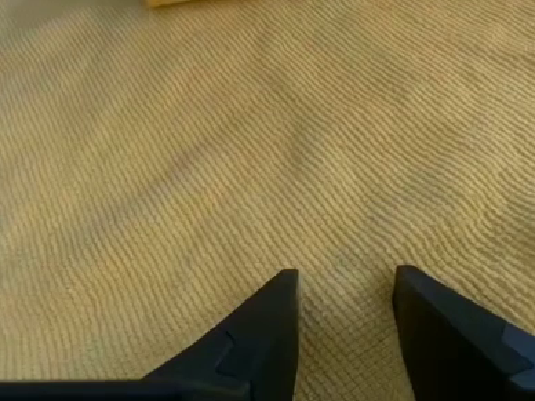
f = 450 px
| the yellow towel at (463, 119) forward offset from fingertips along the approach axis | 3.4 centimeters. |
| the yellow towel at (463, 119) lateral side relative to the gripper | Right. |
